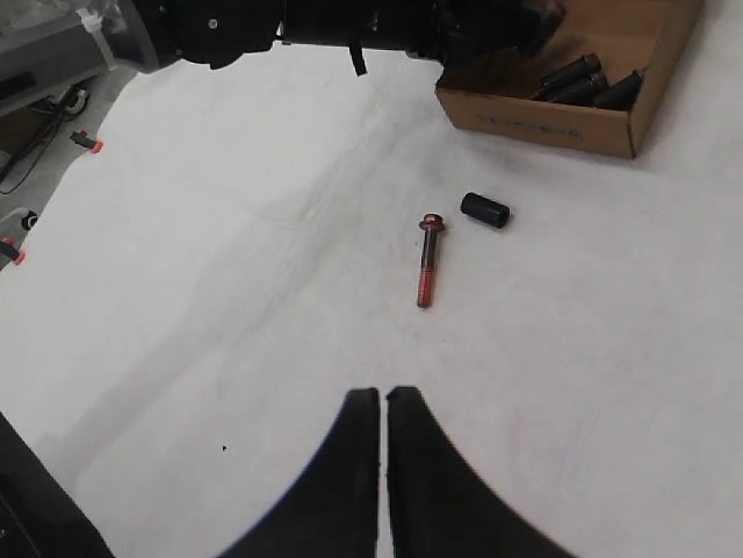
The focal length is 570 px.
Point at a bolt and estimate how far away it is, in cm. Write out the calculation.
Position in the image: (432, 223)
Edge pixels: (429, 306), (432, 214)
Apparent span = sqrt((432 - 429)^2 + (306 - 214)^2) = 92 px
Real span: about 7.1 cm
Depth = focal length * real span / apparent span = 570 * 7.1 / 92 = 44.0 cm
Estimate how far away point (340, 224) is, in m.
0.503
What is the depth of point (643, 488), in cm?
32.5
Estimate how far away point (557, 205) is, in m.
0.414
